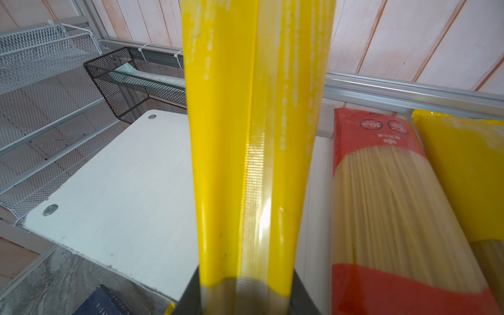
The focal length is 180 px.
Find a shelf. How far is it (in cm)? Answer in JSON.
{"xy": [122, 177], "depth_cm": 20.2}
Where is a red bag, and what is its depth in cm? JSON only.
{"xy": [382, 191], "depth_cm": 14.0}
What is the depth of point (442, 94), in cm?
22.3
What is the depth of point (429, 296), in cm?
9.3
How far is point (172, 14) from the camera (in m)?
0.37
